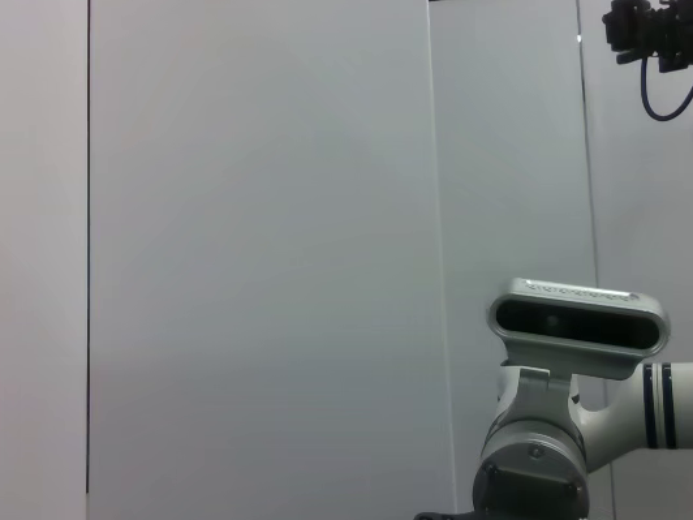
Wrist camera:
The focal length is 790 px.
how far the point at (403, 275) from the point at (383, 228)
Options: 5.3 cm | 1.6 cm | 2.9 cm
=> 5.3 cm
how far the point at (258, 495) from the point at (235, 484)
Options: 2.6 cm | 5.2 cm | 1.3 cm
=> 2.6 cm
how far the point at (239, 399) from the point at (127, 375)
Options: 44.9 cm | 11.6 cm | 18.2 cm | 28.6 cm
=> 11.6 cm
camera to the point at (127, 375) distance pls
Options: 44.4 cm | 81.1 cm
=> 81.1 cm
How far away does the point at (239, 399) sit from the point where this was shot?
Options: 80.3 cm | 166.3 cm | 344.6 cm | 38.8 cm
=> 80.3 cm
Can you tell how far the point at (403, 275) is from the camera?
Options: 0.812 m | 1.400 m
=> 0.812 m
